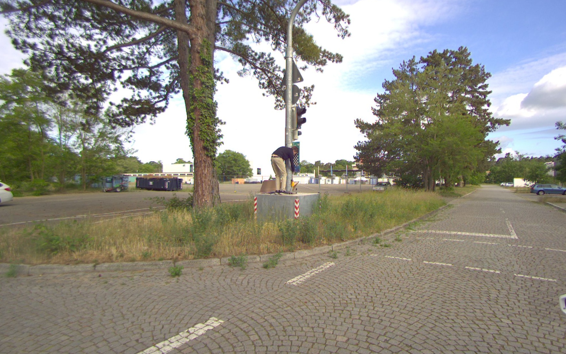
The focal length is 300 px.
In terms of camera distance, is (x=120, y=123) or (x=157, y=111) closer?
(x=120, y=123)

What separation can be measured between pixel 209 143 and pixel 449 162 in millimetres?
33212

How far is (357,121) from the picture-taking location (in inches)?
1821

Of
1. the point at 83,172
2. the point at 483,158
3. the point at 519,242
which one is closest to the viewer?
the point at 519,242

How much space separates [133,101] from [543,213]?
19498 mm

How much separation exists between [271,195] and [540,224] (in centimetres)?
953

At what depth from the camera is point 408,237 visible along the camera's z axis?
8.22m

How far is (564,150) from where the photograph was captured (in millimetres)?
23467

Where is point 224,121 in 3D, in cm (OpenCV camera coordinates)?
(-343, -312, 1766)

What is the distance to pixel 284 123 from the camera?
8.71 m

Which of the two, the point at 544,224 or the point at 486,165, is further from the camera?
the point at 486,165

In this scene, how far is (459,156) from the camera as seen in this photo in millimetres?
30959

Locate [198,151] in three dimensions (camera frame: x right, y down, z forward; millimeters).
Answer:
(-2736, -805, 9759)

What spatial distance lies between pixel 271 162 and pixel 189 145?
11.0 feet

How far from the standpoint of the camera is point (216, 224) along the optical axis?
7.53m

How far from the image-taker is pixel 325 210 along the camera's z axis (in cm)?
1017

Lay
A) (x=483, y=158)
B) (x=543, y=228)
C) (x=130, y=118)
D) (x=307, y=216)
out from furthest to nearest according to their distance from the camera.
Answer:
1. (x=483, y=158)
2. (x=130, y=118)
3. (x=543, y=228)
4. (x=307, y=216)

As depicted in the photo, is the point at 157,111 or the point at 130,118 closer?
the point at 130,118

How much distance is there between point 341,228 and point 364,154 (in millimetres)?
36824

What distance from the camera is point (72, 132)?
94.7 ft

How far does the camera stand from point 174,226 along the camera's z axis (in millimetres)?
7194

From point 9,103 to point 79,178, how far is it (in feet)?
24.8

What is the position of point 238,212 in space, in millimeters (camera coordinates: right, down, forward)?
(-1232, 944, 8202)
